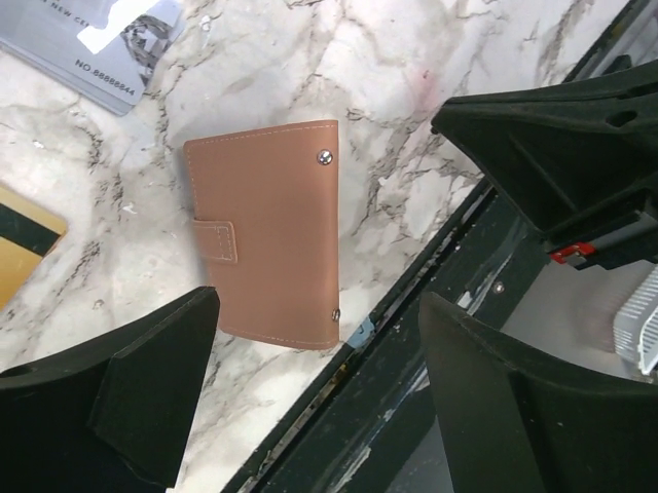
whats closer to the camera the spot at [363, 81] or the spot at [250, 43] The spot at [250, 43]
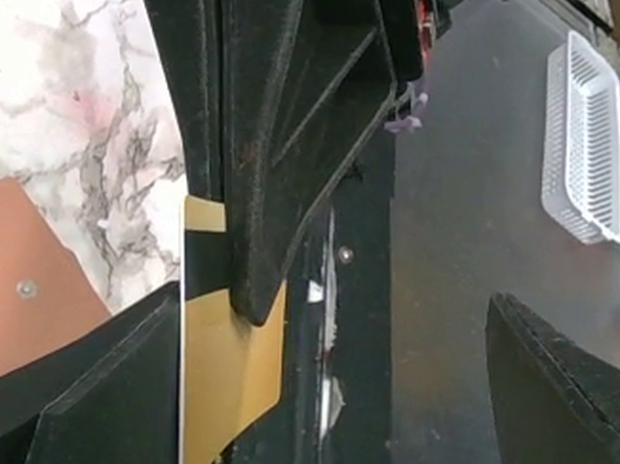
whats closer to the camera the spot at [160, 153] or the spot at [581, 128] The spot at [160, 153]
